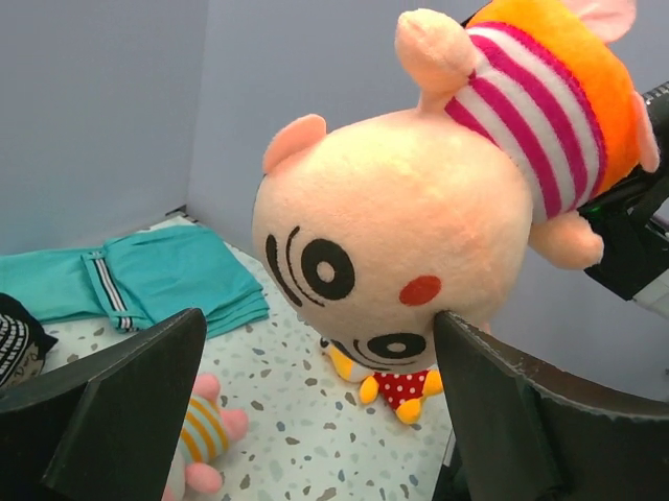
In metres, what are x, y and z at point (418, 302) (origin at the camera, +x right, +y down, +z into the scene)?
(0.027, 0.017, 0.140)

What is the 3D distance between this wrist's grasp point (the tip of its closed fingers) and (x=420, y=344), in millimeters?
40

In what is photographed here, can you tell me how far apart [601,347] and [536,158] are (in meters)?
0.69

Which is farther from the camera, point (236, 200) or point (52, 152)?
point (236, 200)

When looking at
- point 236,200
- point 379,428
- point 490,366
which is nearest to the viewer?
point 490,366

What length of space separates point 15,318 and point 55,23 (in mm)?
408

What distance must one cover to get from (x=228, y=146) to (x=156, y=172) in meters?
0.16

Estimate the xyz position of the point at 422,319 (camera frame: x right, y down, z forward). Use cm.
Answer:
(2.9, 2.3, 14.5)

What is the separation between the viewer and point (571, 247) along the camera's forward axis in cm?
16.6

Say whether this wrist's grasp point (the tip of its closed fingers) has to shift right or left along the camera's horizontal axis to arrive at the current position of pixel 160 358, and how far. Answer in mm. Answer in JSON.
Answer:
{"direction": "left", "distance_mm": 41}

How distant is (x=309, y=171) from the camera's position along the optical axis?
142 millimetres

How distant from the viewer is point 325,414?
0.60 metres

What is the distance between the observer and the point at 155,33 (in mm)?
703

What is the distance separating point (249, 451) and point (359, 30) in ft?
2.17

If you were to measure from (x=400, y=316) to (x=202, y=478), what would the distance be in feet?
1.31

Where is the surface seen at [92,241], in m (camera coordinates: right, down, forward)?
(-0.483, -0.024, 0.784)

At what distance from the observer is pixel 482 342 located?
0.11 meters

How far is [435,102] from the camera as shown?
14.5cm

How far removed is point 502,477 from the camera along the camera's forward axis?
8.9cm

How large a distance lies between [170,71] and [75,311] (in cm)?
46.9

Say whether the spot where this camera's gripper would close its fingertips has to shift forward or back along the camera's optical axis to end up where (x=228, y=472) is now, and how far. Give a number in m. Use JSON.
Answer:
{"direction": "forward", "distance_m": 0.343}

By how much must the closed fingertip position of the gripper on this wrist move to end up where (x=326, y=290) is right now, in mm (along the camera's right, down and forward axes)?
(3, -11, -1)

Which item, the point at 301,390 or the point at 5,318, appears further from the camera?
the point at 301,390

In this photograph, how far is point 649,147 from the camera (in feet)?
0.51

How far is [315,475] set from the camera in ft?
1.71

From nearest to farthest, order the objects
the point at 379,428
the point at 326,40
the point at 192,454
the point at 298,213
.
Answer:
the point at 298,213
the point at 192,454
the point at 379,428
the point at 326,40
